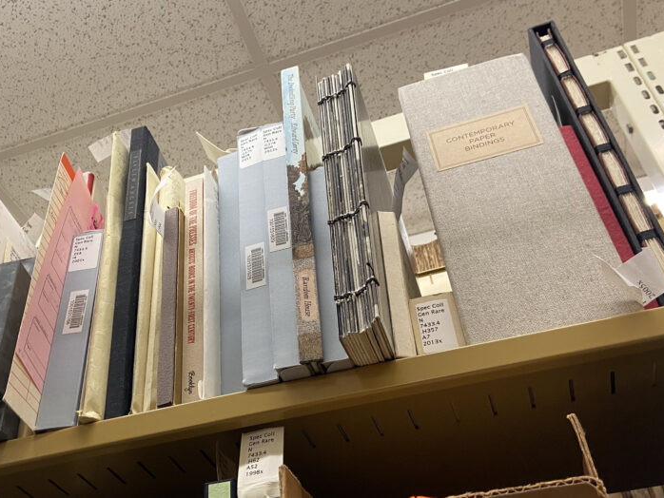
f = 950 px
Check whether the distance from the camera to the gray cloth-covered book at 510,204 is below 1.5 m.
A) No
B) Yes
B
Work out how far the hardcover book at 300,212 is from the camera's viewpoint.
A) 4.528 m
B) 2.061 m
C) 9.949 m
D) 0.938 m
D
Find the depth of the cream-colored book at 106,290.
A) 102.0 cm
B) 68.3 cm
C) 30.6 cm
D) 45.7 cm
A
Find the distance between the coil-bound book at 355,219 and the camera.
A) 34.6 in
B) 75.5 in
A
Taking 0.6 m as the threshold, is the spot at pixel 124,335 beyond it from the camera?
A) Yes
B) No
A
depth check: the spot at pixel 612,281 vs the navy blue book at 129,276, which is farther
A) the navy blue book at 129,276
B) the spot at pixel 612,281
A
